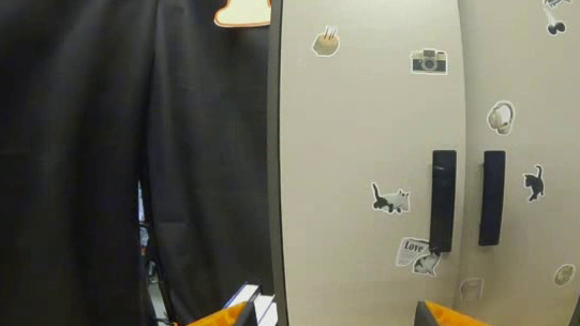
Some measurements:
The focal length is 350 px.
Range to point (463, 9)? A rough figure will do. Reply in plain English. I'd say 0.39 m.
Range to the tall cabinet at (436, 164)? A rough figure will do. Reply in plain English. I'd say 0.40 m.
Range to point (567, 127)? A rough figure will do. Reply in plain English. I'd say 0.36 m.
